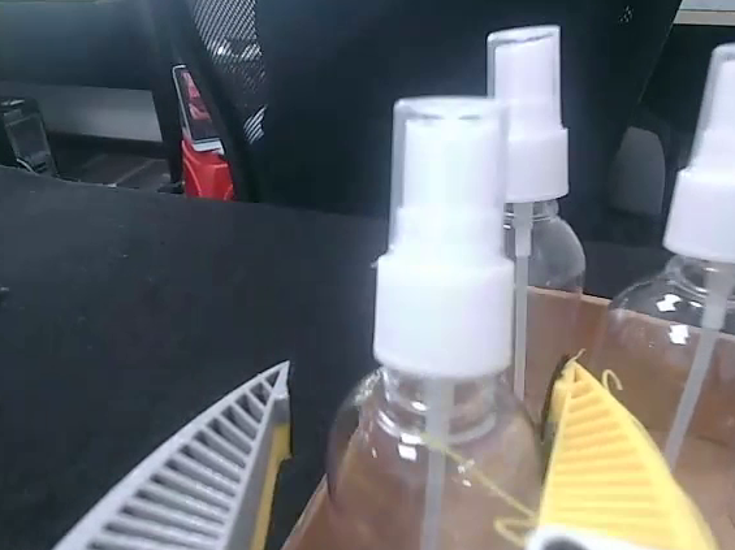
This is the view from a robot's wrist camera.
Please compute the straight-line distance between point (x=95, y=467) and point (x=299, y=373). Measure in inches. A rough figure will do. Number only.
3
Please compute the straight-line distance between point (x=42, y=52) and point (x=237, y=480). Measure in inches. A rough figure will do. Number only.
76
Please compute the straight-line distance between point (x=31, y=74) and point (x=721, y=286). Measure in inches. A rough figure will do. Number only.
78
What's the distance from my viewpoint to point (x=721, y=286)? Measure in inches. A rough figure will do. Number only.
5
